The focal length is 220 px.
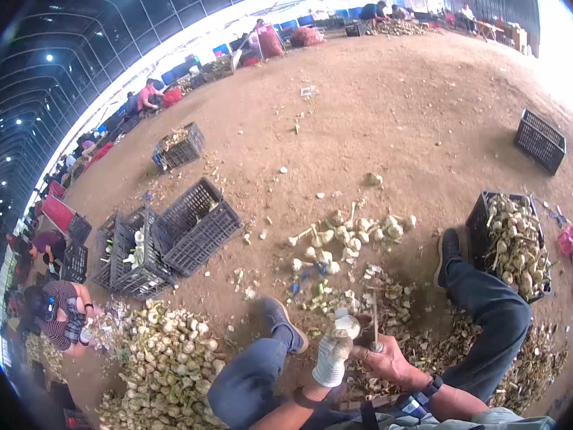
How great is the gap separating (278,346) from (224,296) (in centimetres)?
48.0

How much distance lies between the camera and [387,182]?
1.075 meters

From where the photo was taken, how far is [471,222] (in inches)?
27.72

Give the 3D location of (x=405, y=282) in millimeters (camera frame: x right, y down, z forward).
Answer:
(467, 275, 753)

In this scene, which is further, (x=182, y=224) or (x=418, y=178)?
(x=182, y=224)

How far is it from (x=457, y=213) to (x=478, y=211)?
0.203 m

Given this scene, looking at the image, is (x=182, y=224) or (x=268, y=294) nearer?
(x=268, y=294)

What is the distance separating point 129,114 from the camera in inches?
187.63

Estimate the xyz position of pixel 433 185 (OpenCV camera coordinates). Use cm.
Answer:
(77.3, -15.3, 96.7)

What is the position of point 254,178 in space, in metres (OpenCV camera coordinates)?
(-0.207, -0.235, 1.390)

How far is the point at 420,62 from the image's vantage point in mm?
1821

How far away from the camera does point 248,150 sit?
62.90 inches

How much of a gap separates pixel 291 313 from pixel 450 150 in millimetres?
1306

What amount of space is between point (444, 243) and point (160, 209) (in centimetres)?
182.3

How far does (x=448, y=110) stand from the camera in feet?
4.085

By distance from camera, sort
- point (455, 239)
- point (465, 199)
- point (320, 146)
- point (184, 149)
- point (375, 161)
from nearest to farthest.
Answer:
point (455, 239)
point (465, 199)
point (375, 161)
point (320, 146)
point (184, 149)

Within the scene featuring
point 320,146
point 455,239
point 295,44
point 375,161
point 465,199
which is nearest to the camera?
point 455,239

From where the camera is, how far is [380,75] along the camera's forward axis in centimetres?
180.7

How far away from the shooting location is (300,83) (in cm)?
207.7

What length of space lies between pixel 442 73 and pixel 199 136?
2.647 meters

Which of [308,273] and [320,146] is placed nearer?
[308,273]

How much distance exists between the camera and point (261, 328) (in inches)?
32.20

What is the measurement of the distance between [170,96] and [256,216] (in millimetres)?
4291
